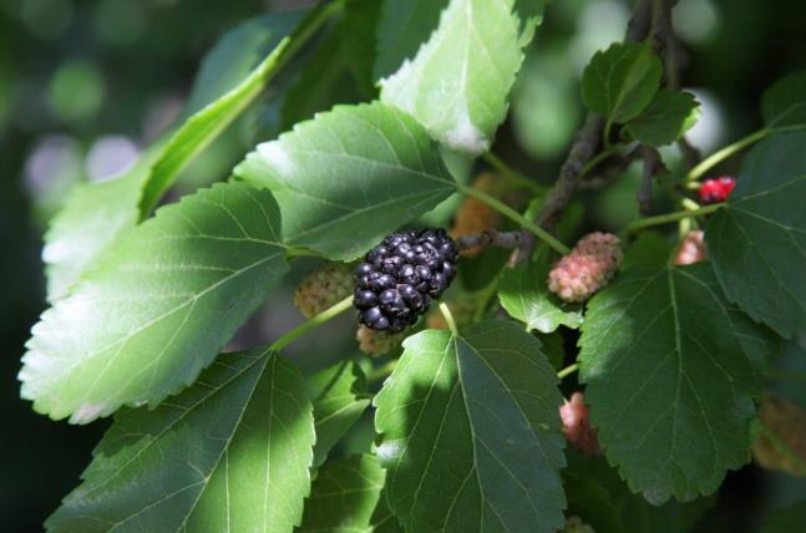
Based on the photo, the length of the leaf stem at (515,217) is estimated at 0.027 meters.
The longest side of the pink unripe mulberry at (586,267) is approximately 0.017 meters.
